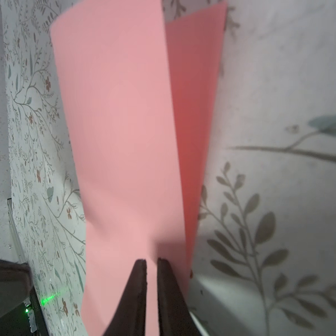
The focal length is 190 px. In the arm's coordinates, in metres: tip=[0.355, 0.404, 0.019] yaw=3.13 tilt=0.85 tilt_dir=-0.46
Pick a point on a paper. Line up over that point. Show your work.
Paper: at (124, 131)
Going straight down, the gripper lands at: (158, 265)
Error right in the image ~ -0.019 m
Error up in the image ~ 0.065 m
Image right, in the arm's axes = (cos(yaw), sin(yaw)) = (cos(3.13), sin(3.13)) = (-1.000, 0.012)
Image up, in the arm's axes = (-sin(yaw), cos(yaw)) = (-0.012, -1.000)
Move = error right * image right + error up * image up = -0.019 * (-1.000, 0.012) + 0.065 * (-0.012, -1.000) = (0.018, -0.065) m
Target = tip + move = (0.355, 0.404) + (0.018, -0.065) = (0.373, 0.339) m
Distance to move = sqrt(0.018**2 + (-0.065)**2) = 0.067 m
Lined up to begin with (within 0.02 m)? 0.067 >= 0.02, so no
